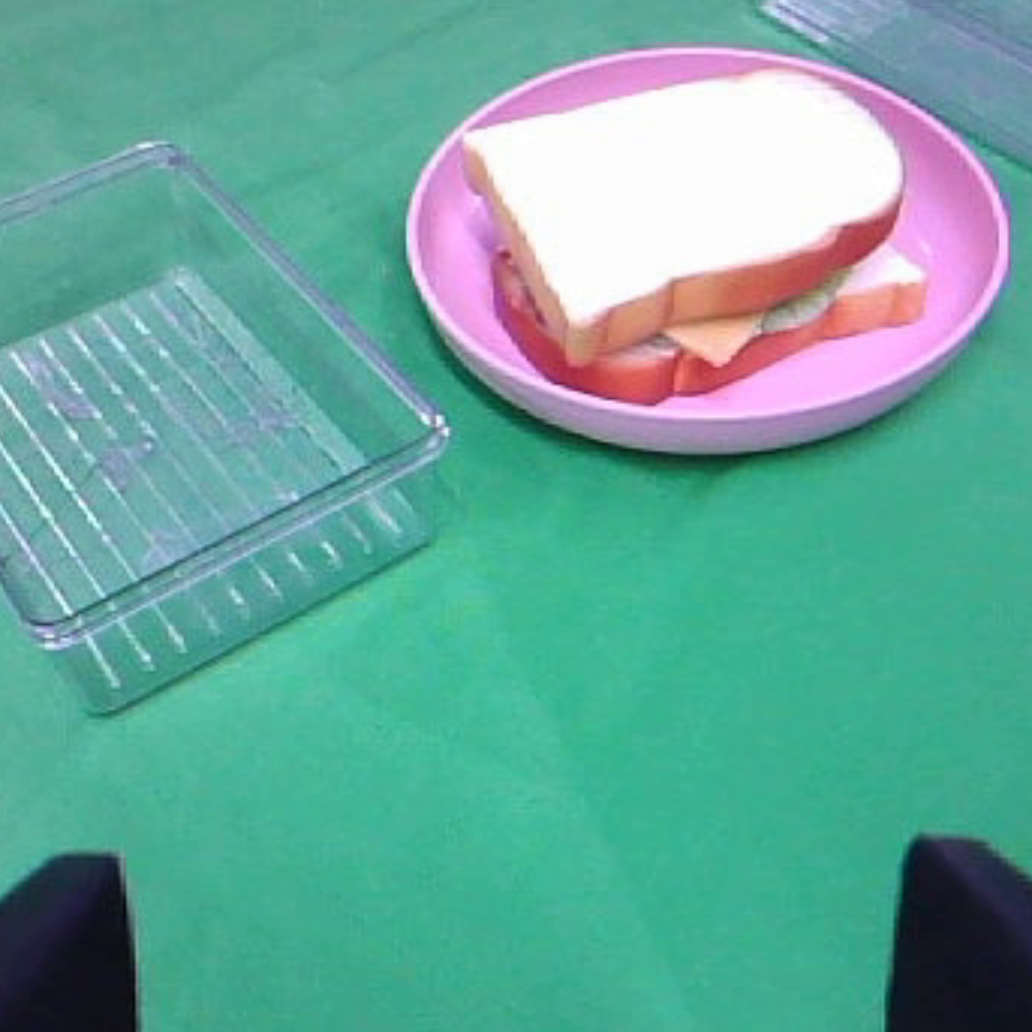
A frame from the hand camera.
Estimate where the sandwich is relative to the camera in 3D, returning x, y, z in centimeters with axes x right, y up, z backward.
Answer:
(6.3, 11.0, -49.0)
